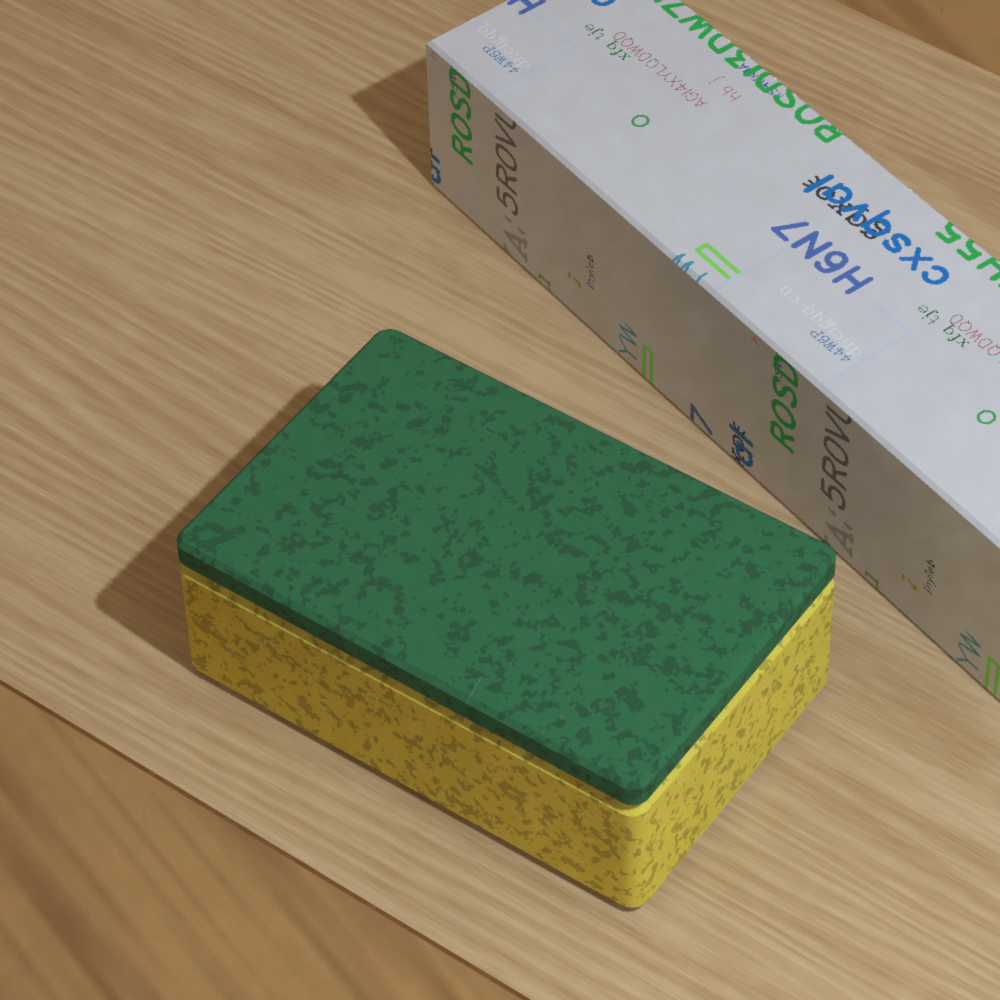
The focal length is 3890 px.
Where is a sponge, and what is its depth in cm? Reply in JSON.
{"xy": [509, 612], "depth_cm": 64.1}
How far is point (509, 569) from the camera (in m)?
0.647
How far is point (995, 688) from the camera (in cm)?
66.9
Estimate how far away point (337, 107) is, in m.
0.774
